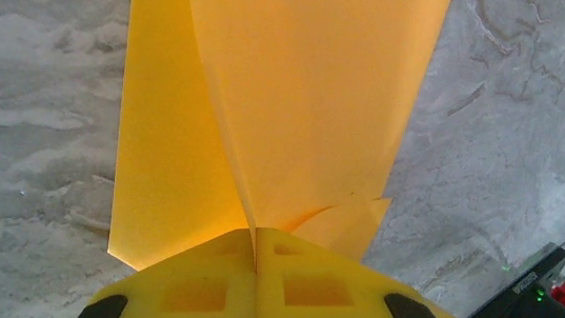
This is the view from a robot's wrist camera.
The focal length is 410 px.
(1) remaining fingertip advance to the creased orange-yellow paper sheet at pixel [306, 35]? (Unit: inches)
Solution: 1.0 in along the approach axis.
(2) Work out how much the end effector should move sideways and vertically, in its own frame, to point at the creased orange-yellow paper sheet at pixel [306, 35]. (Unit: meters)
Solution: Move 0.012 m right and 0.043 m up.
